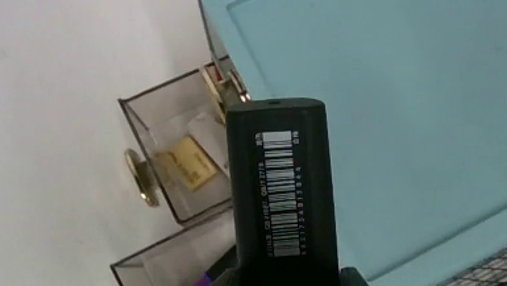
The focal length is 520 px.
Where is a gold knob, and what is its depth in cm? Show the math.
Location: (138, 168)
Edges: (130, 149), (155, 206)
Apparent size = sqrt((155 - 130)**2 + (206 - 149)**2) = 62 px
Real size ~ 3.7 cm
Depth = focal length * real size / apparent size = 520 * 3.7 / 62 = 31.0 cm
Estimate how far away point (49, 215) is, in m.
0.35
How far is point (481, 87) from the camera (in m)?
0.23
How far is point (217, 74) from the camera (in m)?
0.26
